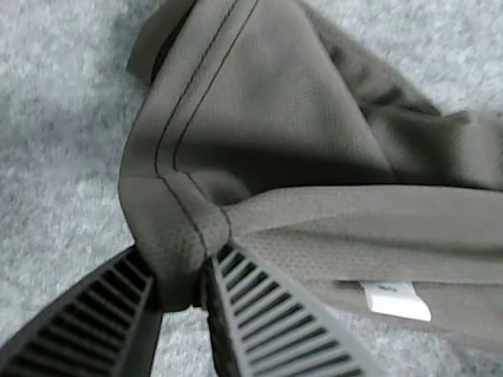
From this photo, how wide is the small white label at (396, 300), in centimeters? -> 1.1
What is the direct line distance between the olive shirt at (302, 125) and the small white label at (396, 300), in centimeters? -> 6.7
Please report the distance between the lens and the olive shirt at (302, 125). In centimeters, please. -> 19.0
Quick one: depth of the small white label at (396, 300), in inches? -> 7.2
